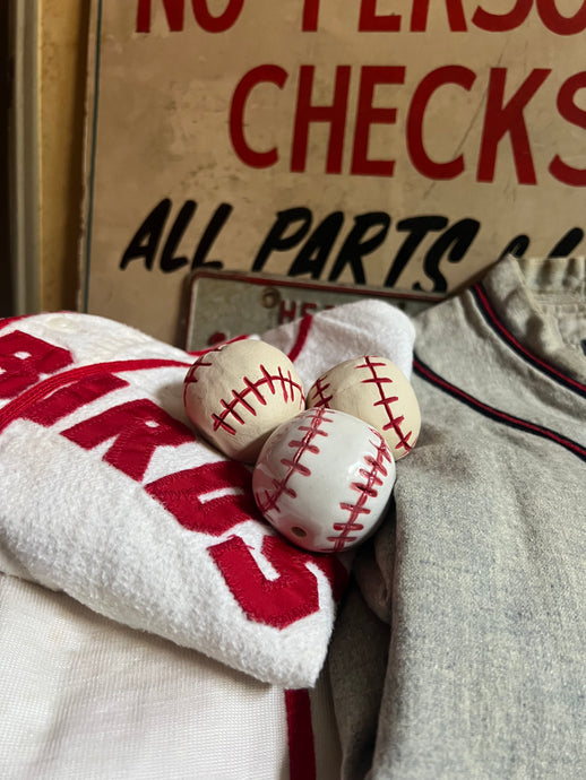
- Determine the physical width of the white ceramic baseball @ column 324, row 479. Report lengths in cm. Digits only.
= 6.9
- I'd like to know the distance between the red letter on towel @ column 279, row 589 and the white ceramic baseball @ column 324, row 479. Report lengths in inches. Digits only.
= 2.2
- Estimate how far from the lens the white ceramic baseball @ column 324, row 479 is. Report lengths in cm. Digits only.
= 43.6
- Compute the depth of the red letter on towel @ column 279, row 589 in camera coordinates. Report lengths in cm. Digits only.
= 42.5
